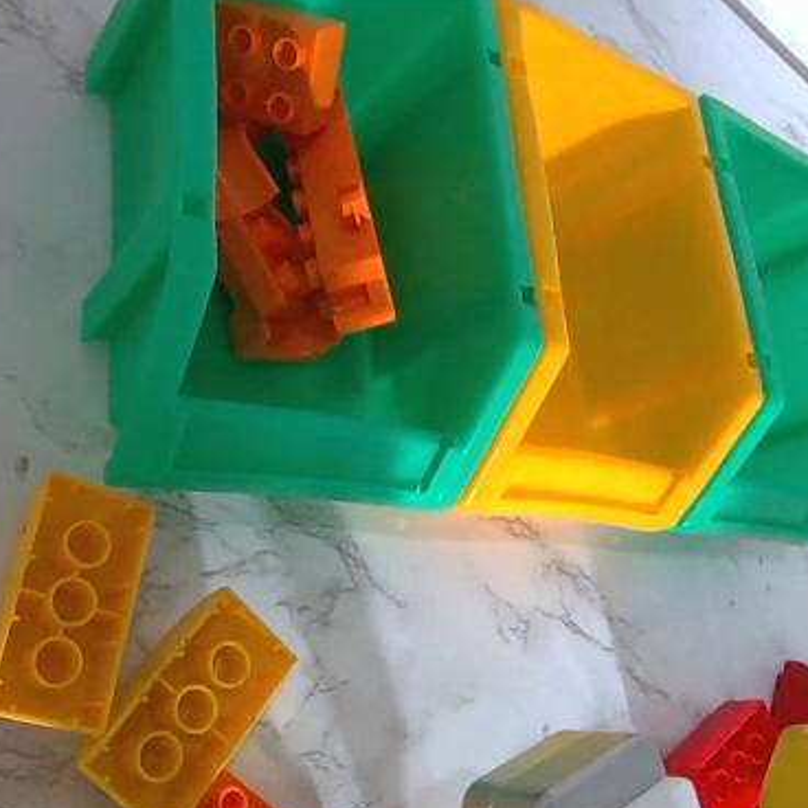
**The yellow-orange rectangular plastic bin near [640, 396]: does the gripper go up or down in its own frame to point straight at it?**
down

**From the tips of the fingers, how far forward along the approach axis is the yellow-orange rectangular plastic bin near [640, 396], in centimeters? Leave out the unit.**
26.9

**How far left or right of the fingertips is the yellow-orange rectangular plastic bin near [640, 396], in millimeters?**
133 right

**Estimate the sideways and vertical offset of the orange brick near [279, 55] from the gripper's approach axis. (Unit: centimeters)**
1.5 left, 5.7 up

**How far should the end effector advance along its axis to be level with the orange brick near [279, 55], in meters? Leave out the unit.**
0.227

